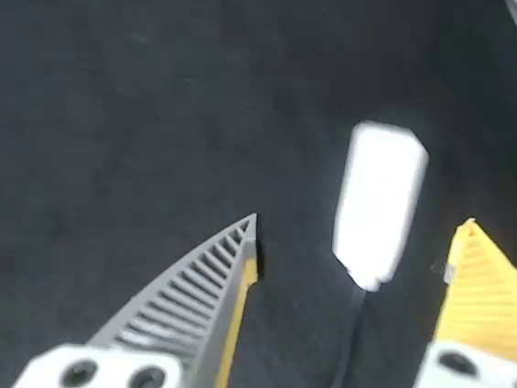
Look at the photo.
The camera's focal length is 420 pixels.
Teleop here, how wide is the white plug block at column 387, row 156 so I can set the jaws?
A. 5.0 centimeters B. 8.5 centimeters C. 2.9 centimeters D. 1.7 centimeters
C

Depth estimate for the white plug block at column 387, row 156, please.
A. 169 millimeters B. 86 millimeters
A

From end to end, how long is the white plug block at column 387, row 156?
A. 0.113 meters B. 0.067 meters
B

